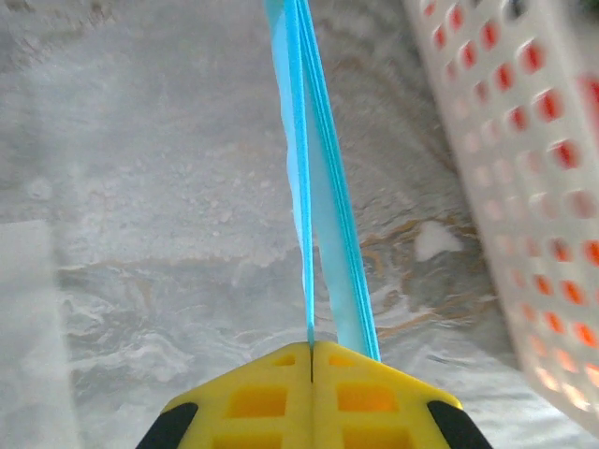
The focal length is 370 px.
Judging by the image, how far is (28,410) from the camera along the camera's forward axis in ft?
0.524

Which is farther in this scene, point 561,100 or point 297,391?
point 561,100

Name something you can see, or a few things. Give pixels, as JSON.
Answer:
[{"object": "zipper", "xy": [313, 187]}]

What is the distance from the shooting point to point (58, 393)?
0.526 ft

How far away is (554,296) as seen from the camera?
125mm

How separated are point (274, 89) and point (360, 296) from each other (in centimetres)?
10.1

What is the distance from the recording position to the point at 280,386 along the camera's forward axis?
0.069 meters

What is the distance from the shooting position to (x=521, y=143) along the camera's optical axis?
11.6cm

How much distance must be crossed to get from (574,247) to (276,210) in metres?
0.110

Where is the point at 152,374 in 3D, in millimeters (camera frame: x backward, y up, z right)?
(-163, -67, -68)

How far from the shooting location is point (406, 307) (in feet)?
0.555

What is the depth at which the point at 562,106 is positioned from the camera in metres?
0.094

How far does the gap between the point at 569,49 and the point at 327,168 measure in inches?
3.59

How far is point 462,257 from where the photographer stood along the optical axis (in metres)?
0.171

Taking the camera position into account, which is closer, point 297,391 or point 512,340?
point 297,391

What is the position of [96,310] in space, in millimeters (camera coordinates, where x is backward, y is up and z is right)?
(-162, -38, -92)

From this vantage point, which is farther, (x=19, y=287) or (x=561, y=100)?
(x=19, y=287)
